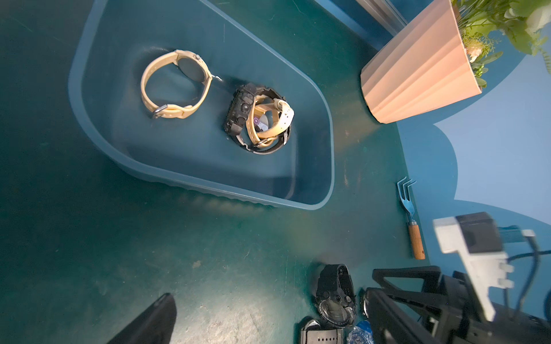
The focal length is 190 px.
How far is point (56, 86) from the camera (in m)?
0.15
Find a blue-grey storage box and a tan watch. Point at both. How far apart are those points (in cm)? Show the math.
Blue-grey storage box: at (184, 153), depth ≈ 20.0 cm
Tan watch: at (190, 62), depth ≈ 19.9 cm
Difference across the image ≈ 8.8 cm
Depth difference = 20.0 - 19.9 = 0.1 cm
Straight-line distance = √(difference across the image² + depth difference²) = √(8.8² + 0.1²) = 8.8 cm
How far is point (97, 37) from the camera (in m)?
0.12
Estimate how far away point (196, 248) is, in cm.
19.4
